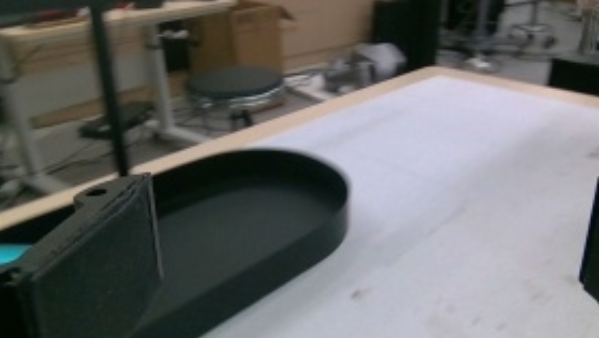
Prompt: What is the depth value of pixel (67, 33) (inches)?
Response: Its depth is about 51 in.

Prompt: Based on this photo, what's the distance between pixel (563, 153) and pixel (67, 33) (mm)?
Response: Somewhere around 1260 mm.

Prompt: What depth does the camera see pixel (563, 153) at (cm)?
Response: I'd say 47 cm.

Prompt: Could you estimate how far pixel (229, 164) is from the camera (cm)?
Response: Roughly 43 cm from the viewpoint.

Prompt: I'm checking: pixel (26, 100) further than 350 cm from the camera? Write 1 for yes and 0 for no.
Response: 0

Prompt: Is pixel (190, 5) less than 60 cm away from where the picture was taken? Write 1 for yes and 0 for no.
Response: 0

